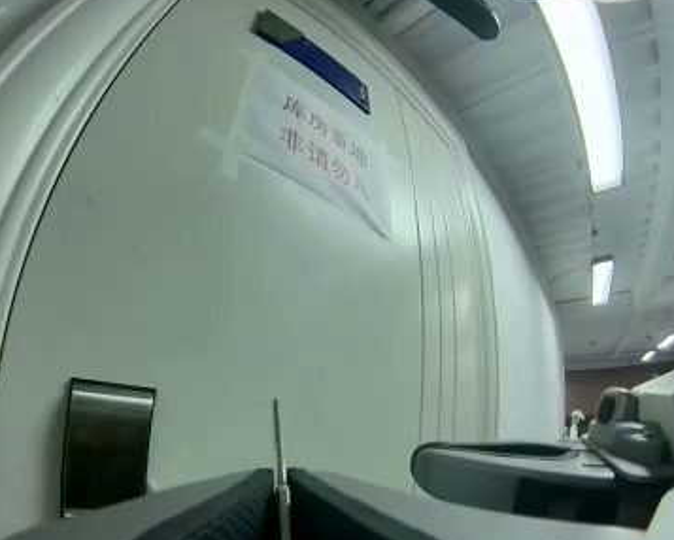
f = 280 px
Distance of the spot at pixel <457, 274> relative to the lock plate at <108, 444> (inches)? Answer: Approximately 30.3 inches.
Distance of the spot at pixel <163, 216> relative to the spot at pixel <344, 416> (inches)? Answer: Approximately 12.4 inches.
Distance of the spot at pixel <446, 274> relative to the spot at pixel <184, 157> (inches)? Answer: Approximately 23.2 inches.
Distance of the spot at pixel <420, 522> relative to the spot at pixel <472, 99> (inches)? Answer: Approximately 72.0 inches.
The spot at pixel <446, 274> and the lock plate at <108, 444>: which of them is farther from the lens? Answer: The spot at pixel <446, 274>.
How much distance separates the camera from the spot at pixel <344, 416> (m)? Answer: Approximately 0.335 metres.
